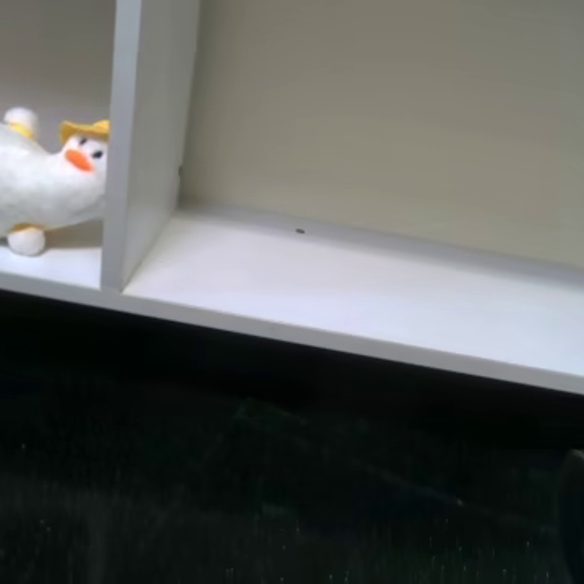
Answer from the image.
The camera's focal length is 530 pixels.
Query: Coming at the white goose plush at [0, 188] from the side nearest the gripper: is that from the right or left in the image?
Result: Right.
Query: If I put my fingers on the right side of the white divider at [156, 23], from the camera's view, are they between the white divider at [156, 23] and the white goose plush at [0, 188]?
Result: No.
